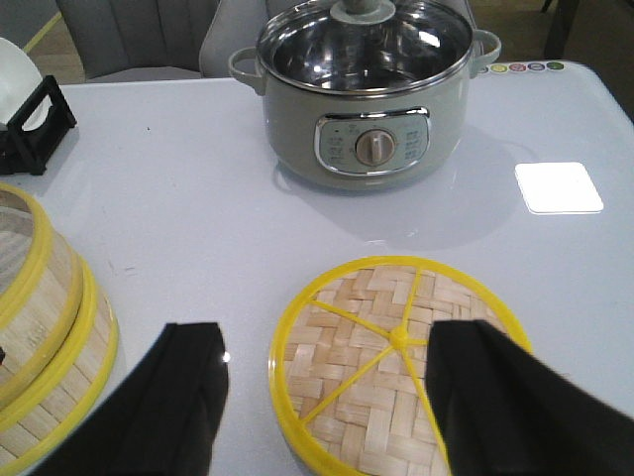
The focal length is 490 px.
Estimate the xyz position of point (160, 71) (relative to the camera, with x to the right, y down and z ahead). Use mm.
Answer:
(-458, -463, 1473)

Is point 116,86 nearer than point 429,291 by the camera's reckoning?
No

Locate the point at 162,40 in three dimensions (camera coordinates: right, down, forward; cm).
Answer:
(-44.0, -54.3, 143.3)

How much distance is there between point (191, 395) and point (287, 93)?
17.73 inches

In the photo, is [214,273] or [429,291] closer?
[429,291]

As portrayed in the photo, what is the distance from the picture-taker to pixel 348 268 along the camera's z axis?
1.579ft

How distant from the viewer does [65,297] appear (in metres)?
0.377

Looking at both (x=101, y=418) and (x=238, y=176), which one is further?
(x=238, y=176)

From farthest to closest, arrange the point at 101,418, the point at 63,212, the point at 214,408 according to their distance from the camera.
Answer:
the point at 63,212 → the point at 214,408 → the point at 101,418

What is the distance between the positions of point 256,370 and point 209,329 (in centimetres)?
34.9

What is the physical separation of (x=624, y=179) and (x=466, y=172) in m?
0.178

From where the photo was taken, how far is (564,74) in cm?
74.2

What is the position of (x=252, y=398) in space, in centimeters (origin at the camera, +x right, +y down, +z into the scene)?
(-5.3, 14.6, 41.8)

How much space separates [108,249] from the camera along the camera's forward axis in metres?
0.547

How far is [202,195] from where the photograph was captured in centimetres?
60.3

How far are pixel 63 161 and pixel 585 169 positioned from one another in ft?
2.206

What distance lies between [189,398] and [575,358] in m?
0.426

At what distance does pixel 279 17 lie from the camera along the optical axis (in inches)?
23.26

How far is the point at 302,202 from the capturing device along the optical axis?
0.583 metres

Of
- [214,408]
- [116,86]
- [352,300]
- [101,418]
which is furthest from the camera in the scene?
[116,86]

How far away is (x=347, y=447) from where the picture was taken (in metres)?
0.356

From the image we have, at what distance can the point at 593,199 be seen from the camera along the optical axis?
1.824 feet

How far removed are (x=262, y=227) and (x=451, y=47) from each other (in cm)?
28.6
